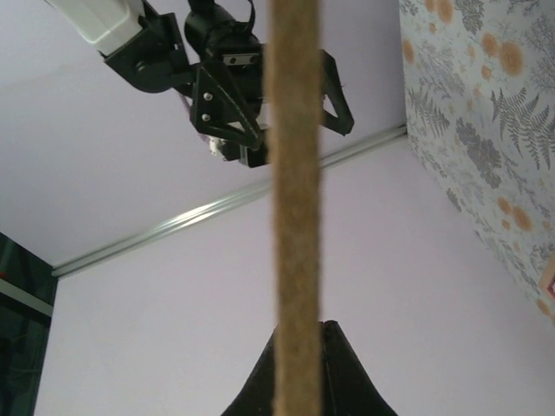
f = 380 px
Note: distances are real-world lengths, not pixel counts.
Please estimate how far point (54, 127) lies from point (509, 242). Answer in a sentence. The real-world distance between point (54, 127) and point (509, 242) is approximately 0.844 metres.
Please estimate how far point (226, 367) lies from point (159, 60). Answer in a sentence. The real-world distance between point (226, 367) and point (159, 60) is approximately 0.539 metres.
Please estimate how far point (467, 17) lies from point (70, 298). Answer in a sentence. The real-world distance between point (467, 17) and point (70, 298) is approximately 0.989 metres.
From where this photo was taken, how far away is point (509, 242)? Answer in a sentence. The depth of point (509, 242) is 0.604 metres.
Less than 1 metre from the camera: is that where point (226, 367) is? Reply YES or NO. YES.
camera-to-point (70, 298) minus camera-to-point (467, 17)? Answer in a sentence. The depth gap between point (467, 17) and the farther point (70, 298) is 0.458 metres.
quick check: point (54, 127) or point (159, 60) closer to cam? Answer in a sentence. In the depth comparison of point (54, 127) and point (159, 60), the closer one is point (159, 60).
